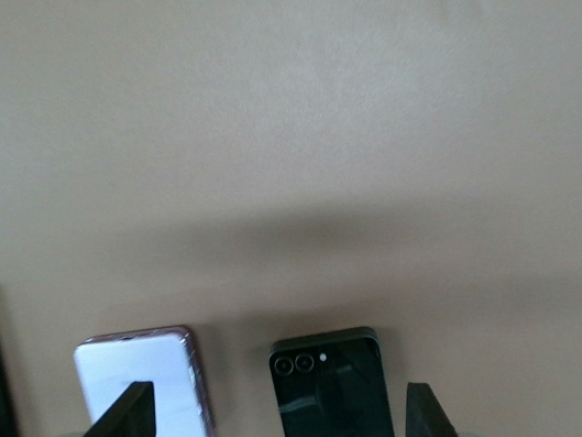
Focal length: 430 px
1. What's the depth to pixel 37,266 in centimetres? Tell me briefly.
Pixel 37,266 sits 28.2cm from the camera.
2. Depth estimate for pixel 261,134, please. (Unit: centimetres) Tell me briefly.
Looking through the camera, pixel 261,134 is about 25.8cm away.
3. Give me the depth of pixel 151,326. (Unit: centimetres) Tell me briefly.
By my estimate, pixel 151,326 is 28.4cm from the camera.
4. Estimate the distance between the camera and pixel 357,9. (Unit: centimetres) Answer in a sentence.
The distance from the camera to pixel 357,9 comes out to 24.3cm.
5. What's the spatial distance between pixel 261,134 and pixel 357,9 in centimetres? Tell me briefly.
The distance separating pixel 261,134 and pixel 357,9 is roughly 8.9cm.
